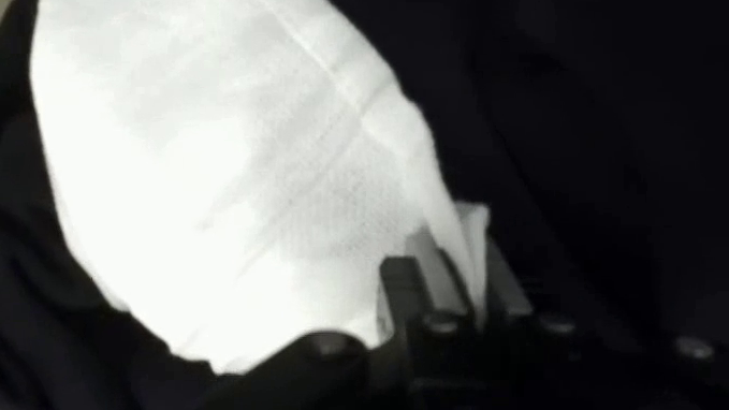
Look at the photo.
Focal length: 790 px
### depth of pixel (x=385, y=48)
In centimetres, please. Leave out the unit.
17.5

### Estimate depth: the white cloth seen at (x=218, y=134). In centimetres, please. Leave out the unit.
18.2

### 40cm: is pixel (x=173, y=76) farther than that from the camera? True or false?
false

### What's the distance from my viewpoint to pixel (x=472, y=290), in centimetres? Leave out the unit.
14.6

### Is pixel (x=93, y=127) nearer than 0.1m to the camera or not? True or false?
false

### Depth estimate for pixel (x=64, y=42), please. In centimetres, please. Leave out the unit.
19.0

